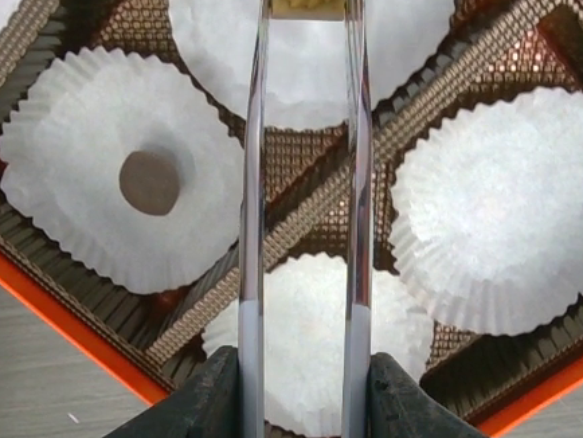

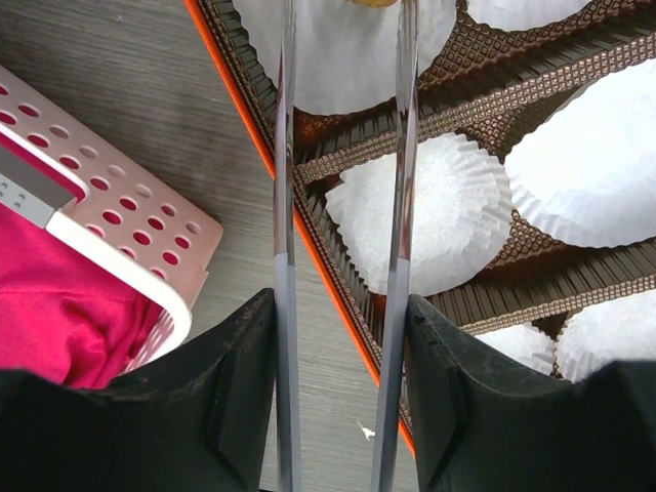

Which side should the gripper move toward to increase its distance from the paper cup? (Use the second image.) left
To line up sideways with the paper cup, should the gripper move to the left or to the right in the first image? right
